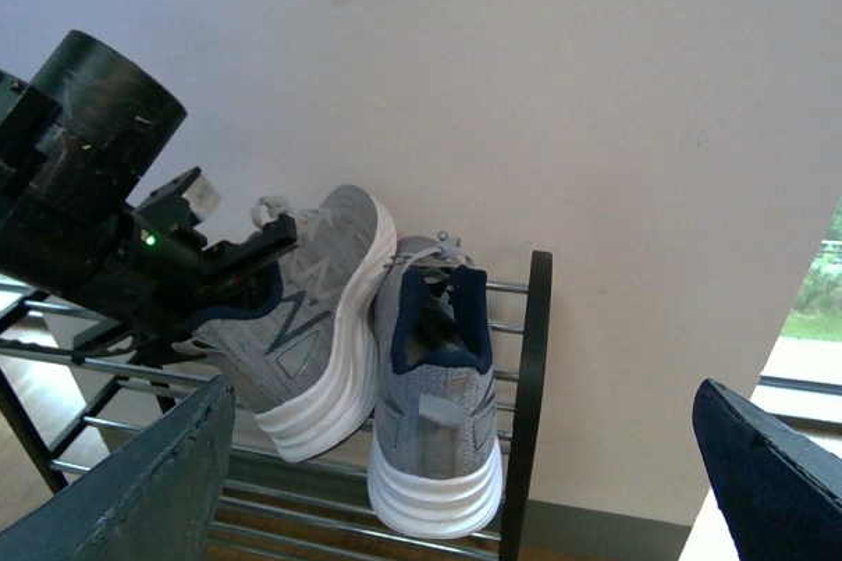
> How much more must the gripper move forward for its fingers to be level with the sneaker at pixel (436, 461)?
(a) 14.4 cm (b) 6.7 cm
a
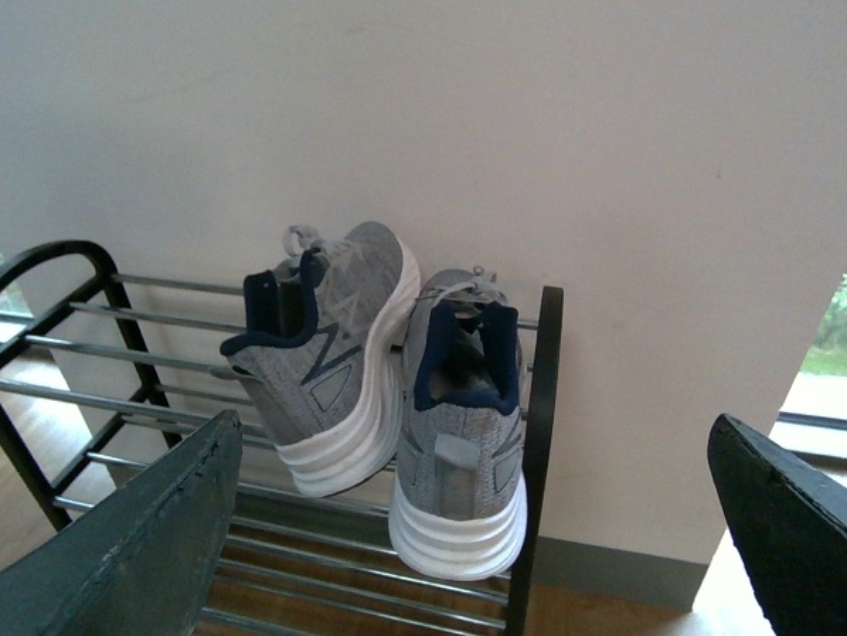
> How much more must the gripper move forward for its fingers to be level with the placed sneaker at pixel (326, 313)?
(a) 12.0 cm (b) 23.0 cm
b
